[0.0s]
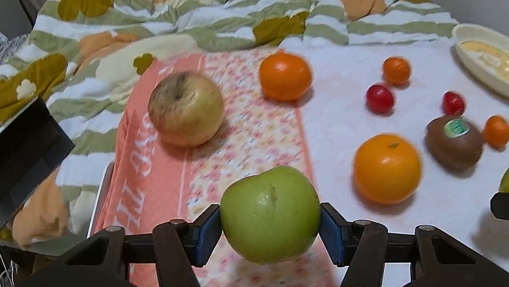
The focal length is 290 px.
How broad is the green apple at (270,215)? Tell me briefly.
4.8 cm or so.
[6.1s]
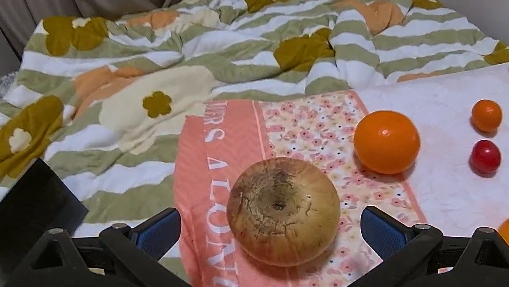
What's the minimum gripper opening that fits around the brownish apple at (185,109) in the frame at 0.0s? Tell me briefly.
Looks like 6.8 cm.
